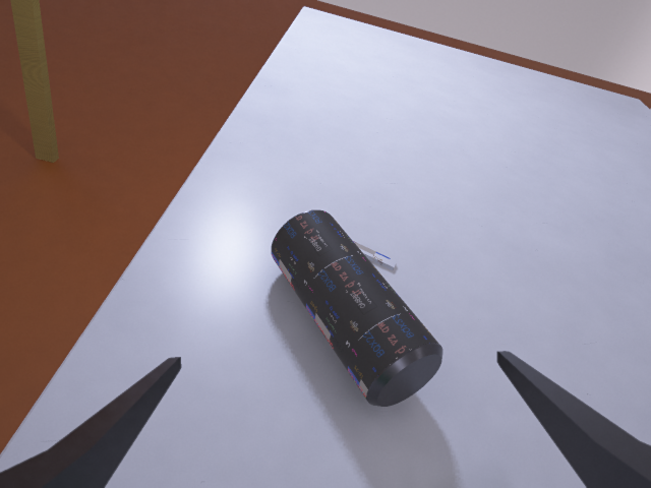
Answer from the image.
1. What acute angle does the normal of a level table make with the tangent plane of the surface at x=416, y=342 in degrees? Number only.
89
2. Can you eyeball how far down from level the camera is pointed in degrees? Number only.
38
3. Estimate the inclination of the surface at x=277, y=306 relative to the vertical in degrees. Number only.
90
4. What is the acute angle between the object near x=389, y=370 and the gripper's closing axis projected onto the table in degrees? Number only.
60
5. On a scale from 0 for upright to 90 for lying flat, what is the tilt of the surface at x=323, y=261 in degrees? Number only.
56
